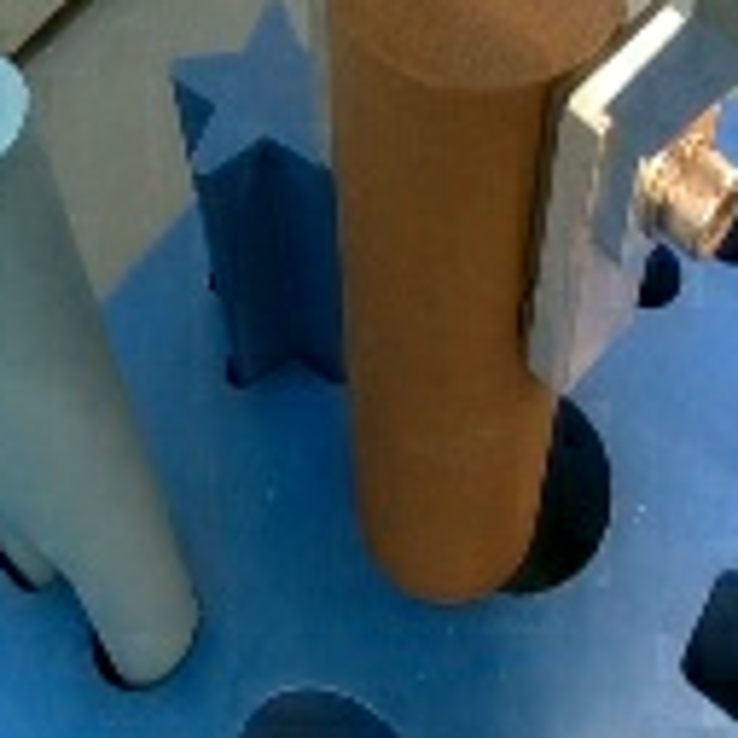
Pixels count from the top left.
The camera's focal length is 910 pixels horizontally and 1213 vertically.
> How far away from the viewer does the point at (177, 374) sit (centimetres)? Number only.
22.3
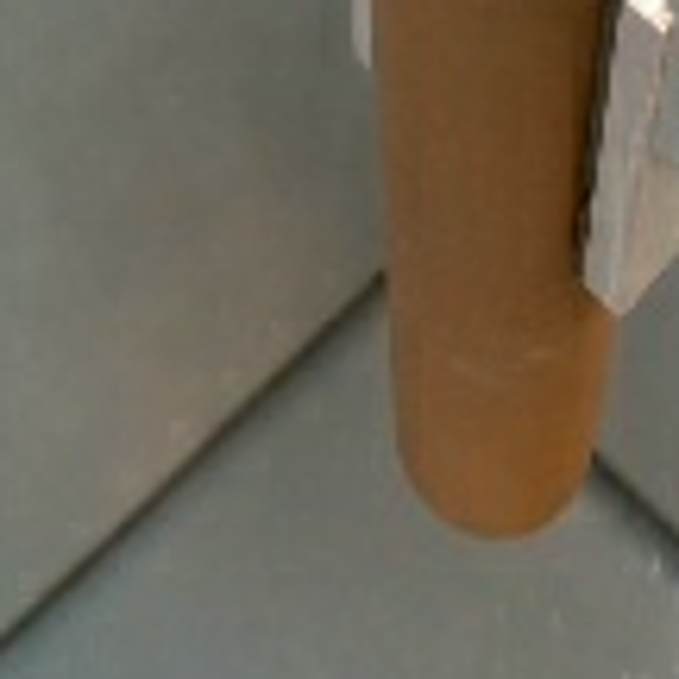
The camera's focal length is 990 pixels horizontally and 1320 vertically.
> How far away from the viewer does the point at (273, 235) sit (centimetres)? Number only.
36.7
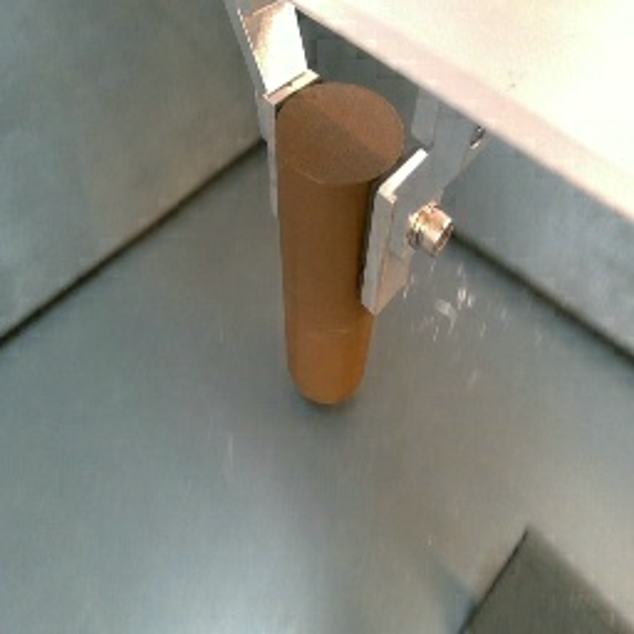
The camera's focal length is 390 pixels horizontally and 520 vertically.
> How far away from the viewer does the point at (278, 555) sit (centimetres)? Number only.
17.3
